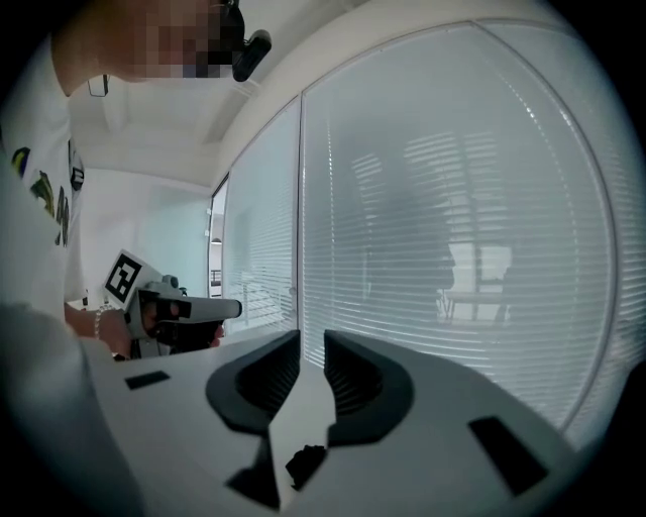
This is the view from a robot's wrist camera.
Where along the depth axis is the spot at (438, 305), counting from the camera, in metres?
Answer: 0.327 metres
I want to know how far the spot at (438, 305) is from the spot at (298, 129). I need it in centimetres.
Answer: 105.0 centimetres
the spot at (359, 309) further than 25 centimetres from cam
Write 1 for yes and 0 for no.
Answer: 1
